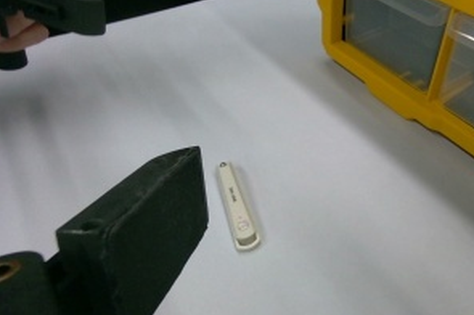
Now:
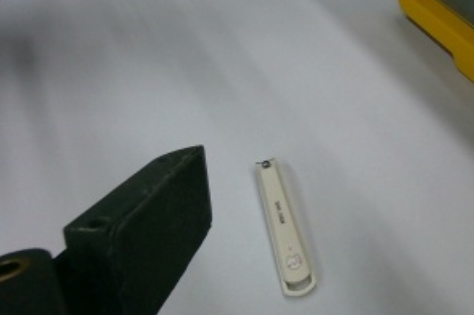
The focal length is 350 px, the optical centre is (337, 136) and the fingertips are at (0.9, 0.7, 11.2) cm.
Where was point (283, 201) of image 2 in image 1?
[235, 187]
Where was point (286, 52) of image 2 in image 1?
[240, 90]
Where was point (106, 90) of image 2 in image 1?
[102, 126]
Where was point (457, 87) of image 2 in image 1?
[370, 106]
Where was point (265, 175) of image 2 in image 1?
[222, 172]
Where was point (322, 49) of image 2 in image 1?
[267, 86]
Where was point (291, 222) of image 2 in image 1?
[241, 200]
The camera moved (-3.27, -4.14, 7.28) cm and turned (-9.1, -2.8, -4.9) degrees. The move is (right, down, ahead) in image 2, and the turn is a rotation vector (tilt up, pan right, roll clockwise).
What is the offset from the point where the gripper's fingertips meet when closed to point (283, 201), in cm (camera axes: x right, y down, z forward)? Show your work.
In image 1: (235, 187)
Lens distortion: small
Corrected for the turn = (235, 187) rotated by (9.1, 2.8, 4.9) degrees = (253, 123)
Shift in y = 123 − 201 = -78 px
Pixels from centre = 123 − 136 = -13 px
Depth = (focal length × move down − pixels from centre × move ahead) / shift = (350 × (-4.14) − (-13) × 7.28) / (-78) = (-1449 − (-94.64)) / (-78) = -1354.36 / (-78) = 17.4 cm
Right of the camera = (x − centre x) × depth / focal length = (283 − 337) × 17.4 / 350 = -2.7 cm
Down from the camera = (y − centre y) × depth / focal length = (201 − 136) × 17.4 / 350 = 3.2 cm
From the fingertips = (right, down, depth) − fingertips = (-2.7, 3.2, 17.4) − (0.9, 0.7, 11.2) = (-3.6, 2.5, 6.2) cm
Would closing now pinch that exact spot? no
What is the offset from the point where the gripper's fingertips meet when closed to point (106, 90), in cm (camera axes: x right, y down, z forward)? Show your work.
In image 1: (102, 126)
Lens distortion: small
Corrected for the turn = (102, 126) rotated by (9.1, 2.8, 4.9) degrees = (125, 52)
Shift in y = 52 − 90 = -38 px
Pixels from centre = 52 − 136 = -84 px
Depth = (focal length × move down − pixels from centre × move ahead) / shift = (350 × (-4.14) − (-84) × 7.28) / (-38) = (-1449 − (-611.52)) / (-38) = -837.48 / (-38) = 22.0 cm
Right of the camera = (x − centre x) × depth / focal length = (106 − 337) × 22.0 / 350 = -14.5 cm
Down from the camera = (y − centre y) × depth / focal length = (90 − 136) × 22.0 / 350 = -2.9 cm
From the fingertips = (right, down, depth) − fingertips = (-14.5, -2.9, 22.0) − (0.9, 0.7, 11.2) = (-15.4, -3.6, 10.8) cm
Would closing now pinch that exact spot? no
